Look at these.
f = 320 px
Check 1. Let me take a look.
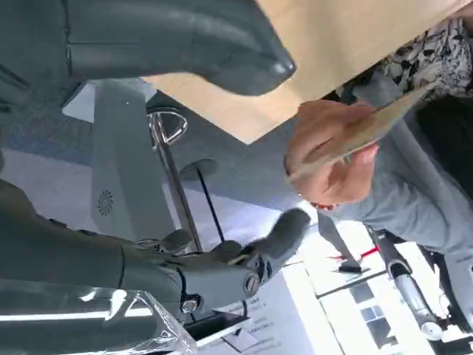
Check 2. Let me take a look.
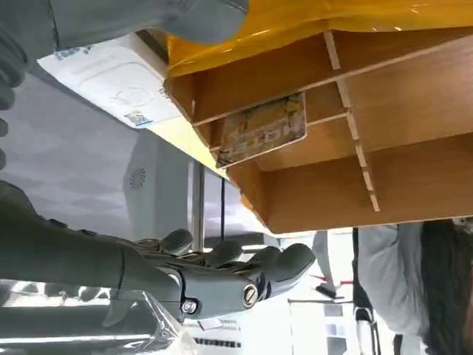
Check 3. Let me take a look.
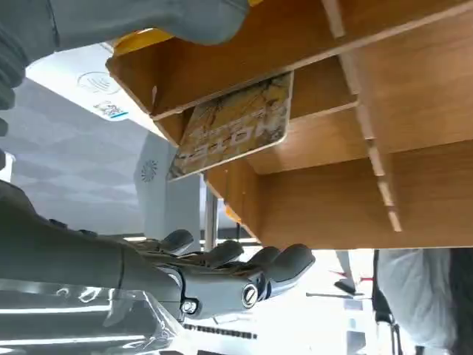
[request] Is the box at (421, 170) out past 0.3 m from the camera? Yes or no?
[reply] no
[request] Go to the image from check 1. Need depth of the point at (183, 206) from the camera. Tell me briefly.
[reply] Around 1.51 m.
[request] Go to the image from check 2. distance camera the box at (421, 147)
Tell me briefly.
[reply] Looks like 0.25 m.
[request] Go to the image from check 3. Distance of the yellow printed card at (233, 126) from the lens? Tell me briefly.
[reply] Depth: 0.12 m.
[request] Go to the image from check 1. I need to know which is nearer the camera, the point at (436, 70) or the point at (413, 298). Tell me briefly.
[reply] Going with the point at (436, 70).
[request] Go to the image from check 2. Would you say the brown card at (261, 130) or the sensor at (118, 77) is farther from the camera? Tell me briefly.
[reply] The sensor, by depth.
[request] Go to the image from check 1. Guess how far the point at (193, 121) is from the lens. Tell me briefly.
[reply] It's about 1.77 m away.
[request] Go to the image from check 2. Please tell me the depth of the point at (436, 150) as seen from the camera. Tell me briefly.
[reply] Maybe 0.25 m.
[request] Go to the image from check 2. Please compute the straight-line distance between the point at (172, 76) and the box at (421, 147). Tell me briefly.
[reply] 0.19 m or so.
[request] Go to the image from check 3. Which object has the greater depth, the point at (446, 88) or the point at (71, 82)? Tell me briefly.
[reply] The point at (71, 82) sits farther back.
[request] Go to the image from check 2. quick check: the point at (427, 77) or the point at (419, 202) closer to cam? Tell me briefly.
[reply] The point at (427, 77) is closer to the camera.
